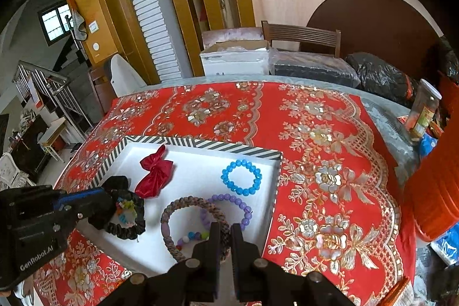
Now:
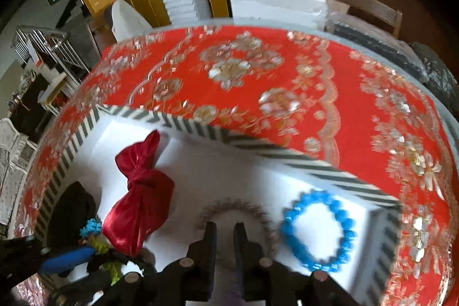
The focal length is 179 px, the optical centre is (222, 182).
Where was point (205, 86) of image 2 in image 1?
[186, 125]
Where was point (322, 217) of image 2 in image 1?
[243, 171]
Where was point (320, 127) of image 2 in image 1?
[245, 135]
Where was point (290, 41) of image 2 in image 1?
[237, 89]
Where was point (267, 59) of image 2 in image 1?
[221, 105]
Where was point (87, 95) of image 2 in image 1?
[107, 133]
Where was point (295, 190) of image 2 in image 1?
[228, 162]
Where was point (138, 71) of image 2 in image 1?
[144, 118]
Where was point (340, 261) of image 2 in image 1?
[255, 189]
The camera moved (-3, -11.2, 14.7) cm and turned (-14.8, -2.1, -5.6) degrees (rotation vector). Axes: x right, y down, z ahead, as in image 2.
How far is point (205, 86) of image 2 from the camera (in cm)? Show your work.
In image 1: (186, 125)
Lens distortion: too large to triangulate
Depth ≈ 19.5 cm
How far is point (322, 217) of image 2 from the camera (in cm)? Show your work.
In image 1: (243, 171)
Lens distortion: too large to triangulate
Depth ≈ 12.1 cm
